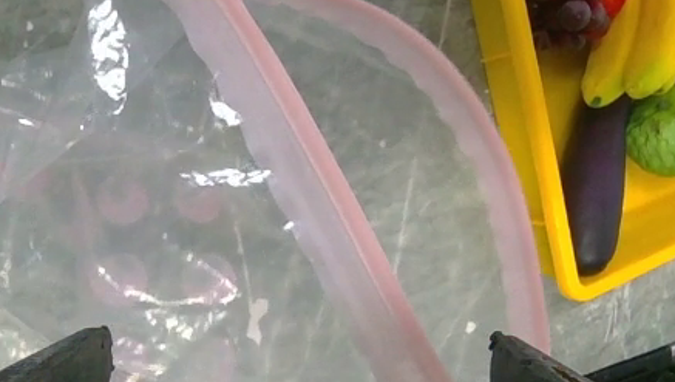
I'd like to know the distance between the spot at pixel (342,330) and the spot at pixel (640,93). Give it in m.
~0.264 m
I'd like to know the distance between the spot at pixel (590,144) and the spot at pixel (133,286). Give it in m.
~0.351 m
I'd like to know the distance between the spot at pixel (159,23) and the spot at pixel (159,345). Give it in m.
~0.201 m
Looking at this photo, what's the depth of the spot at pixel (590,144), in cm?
~51.8 cm
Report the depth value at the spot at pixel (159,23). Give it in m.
~0.419 m
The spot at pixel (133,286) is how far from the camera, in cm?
~41.3 cm
